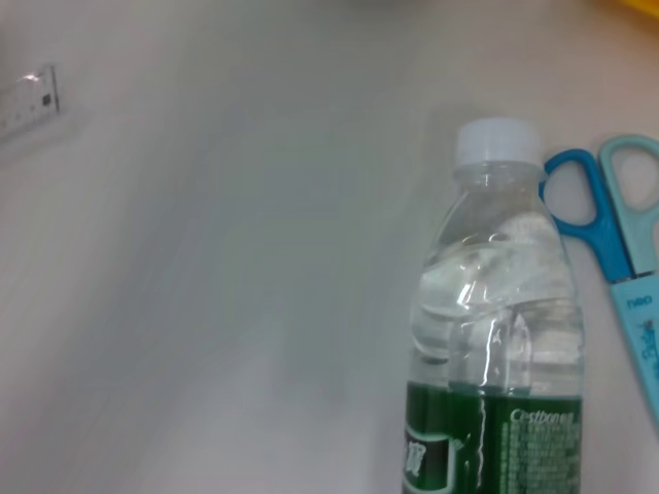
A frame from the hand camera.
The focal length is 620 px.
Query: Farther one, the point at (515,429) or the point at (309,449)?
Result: the point at (309,449)
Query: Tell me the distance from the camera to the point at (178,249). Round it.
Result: approx. 30cm
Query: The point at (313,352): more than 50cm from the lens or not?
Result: nope
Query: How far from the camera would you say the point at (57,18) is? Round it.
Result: approx. 34cm
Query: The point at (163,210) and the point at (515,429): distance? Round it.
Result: approx. 19cm
